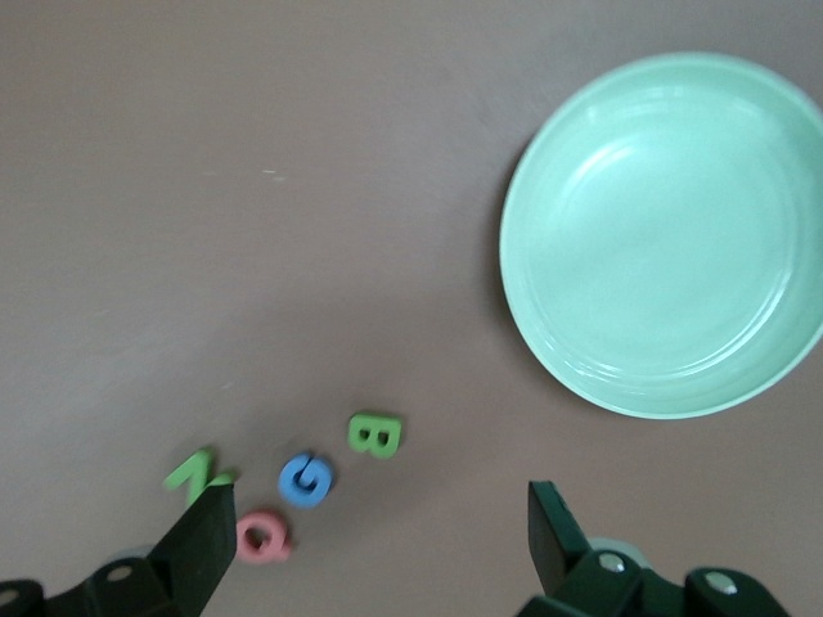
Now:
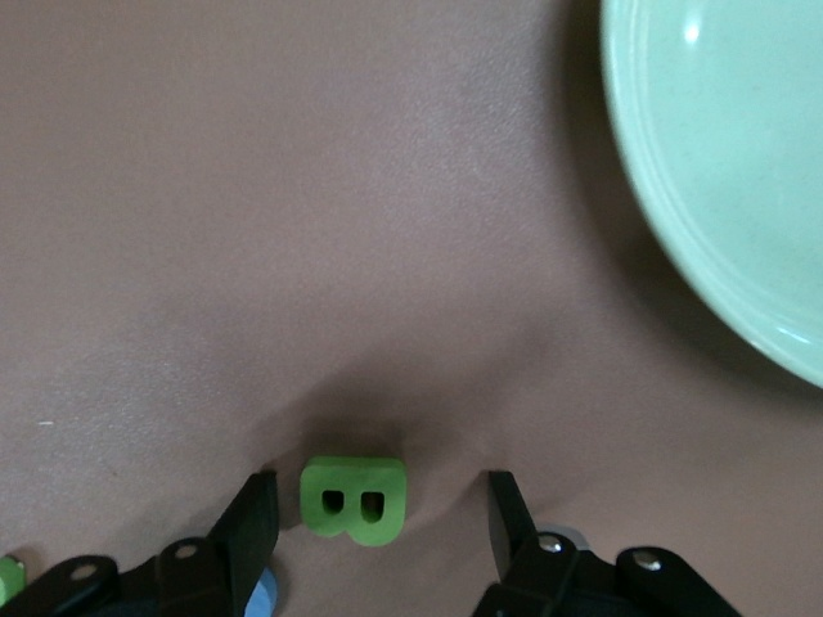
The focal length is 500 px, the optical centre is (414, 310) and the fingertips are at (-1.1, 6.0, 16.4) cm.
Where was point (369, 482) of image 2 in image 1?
[382, 427]
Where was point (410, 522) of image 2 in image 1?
[400, 448]
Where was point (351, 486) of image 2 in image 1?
[373, 428]
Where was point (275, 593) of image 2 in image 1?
[331, 476]
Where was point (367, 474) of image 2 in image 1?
[381, 423]
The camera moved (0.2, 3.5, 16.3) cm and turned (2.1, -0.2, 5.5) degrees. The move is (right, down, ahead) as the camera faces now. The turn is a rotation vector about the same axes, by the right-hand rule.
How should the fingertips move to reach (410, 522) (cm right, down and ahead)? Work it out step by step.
Match in image 1: (400, 448)
Lens distortion: small
With the camera's turn undone = (400, 448) rotated by (-2.1, 0.2, -5.5) degrees = (416, 469)
Disparity in y = 469 - 522 = -53 px
Pixels from centre = 469 - 310 = 159 px
Depth = (focal length * move down - pixels from centre * move ahead) / disparity = (500 * 3.5 - 159 * 16.3) / (-53) = (1750 - 2591.7) / (-53) = -841.7 / (-53) = 15.9 cm
Right of the camera = (x - centre x) * depth / focal length = (410 - 414) * 15.9 / 500 = -0.1 cm
Down from the camera = (y - centre y) * depth / focal length = (522 - 310) * 15.9 / 500 = 6.7 cm
From the fingertips = (right, down, depth) - fingertips = (-0.1, 6.7, 15.9) - (-1.1, 6.0, 16.4) = (1.0, 0.7, -0.5) cm
If I closed now, would that point be between the fingertips? yes
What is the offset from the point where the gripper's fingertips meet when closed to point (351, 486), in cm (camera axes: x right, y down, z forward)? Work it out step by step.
Match in image 1: (373, 428)
Lens distortion: small
With the camera's turn undone = (373, 428) rotated by (-2.1, 0.2, -5.5) degrees = (387, 451)
Disparity in x = 387 - 351 = 36 px
Pixels from centre = 387 - 414 = -27 px
Depth = (focal length * move right - pixels from centre * move ahead) / disparity = (500 * 0.2 - (-27) * 16.3) / 36 = (100 - (-440.1)) / 36 = 540.1 / 36 = 15.0 cm
Right of the camera = (x - centre x) * depth / focal length = (351 - 414) * 15.0 / 500 = -1.9 cm
Down from the camera = (y - centre y) * depth / focal length = (486 - 310) * 15.0 / 500 = 5.3 cm
From the fingertips = (right, down, depth) - fingertips = (-1.9, 5.3, 15.0) - (-1.1, 6.0, 16.4) = (-0.8, -0.7, -1.4) cm
If I closed now, would that point be between the fingertips? yes
